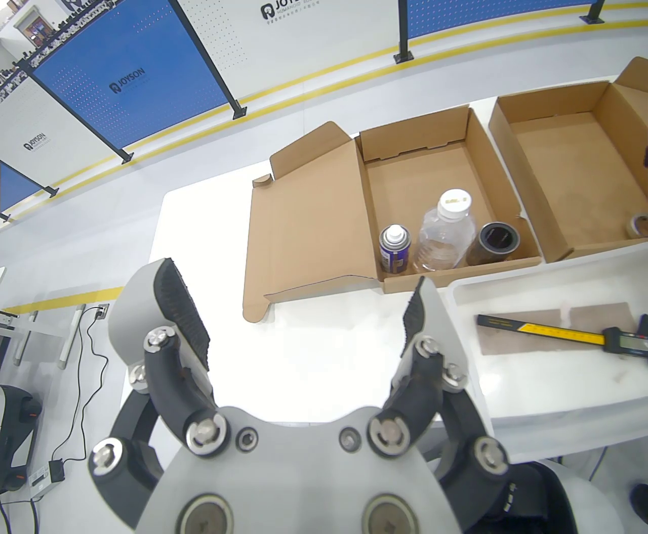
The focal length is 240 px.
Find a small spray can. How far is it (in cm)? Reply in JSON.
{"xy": [394, 248], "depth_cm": 34.6}
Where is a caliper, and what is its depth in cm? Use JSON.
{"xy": [562, 332], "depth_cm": 31.1}
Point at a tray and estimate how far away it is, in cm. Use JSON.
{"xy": [530, 373], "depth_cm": 31.4}
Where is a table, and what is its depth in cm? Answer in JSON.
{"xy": [313, 363], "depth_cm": 41.1}
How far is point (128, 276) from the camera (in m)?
1.789
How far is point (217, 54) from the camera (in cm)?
186.5
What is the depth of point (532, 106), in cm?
42.4
